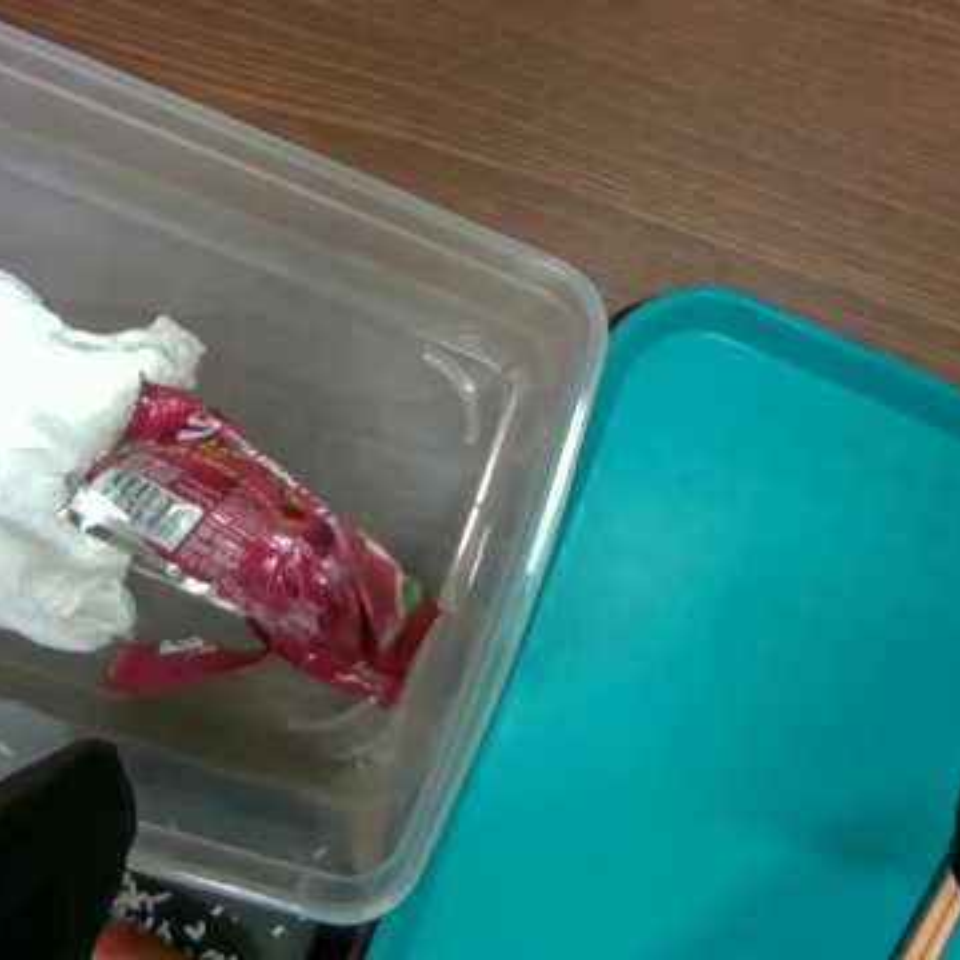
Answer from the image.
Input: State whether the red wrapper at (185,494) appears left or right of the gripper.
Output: left
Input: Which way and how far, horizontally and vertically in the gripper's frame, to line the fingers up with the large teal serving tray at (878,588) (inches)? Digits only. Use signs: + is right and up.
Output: (5.4, -4.9)
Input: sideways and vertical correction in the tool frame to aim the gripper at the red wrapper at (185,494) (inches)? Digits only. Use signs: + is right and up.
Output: (-4.1, -1.6)
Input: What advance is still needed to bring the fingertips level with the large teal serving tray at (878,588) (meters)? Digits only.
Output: 0.231
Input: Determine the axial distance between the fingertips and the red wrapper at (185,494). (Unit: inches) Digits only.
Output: 6.0
